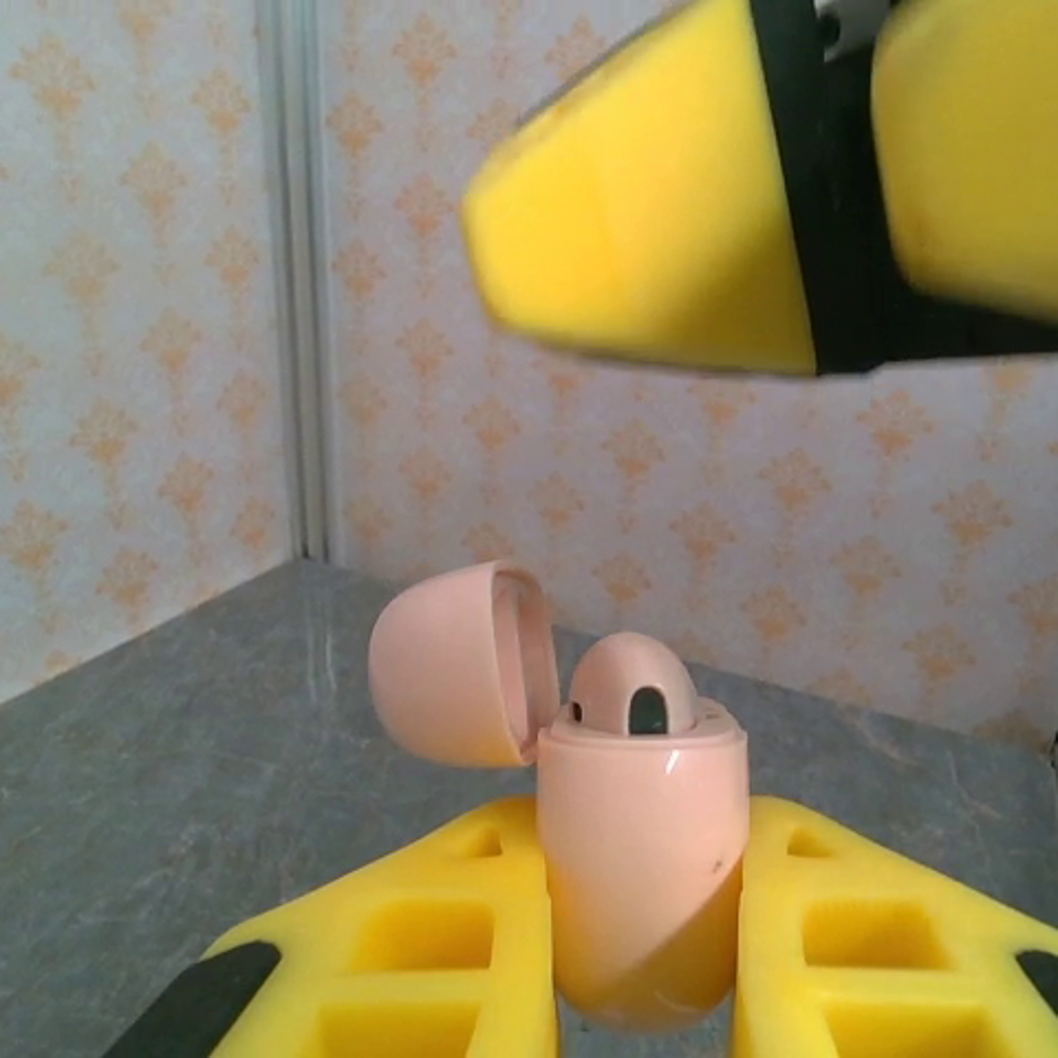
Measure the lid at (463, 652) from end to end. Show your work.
Actual span ≈ 1.9 cm
Edges: (463, 569), (463, 765)
Span in the image = 765 - 569 = 196 px
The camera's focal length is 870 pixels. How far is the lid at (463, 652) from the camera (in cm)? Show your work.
Depth = focal length × actual span / span in the image = 870 × 1.9 / 196 = 8.4 cm
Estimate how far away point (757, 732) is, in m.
0.649
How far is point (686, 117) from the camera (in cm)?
11.5
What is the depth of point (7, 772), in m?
0.538
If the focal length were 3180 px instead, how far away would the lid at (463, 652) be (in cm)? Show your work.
Depth = focal length × actual span / span in the image = 3180 × 1.9 / 196 = 30.8 cm
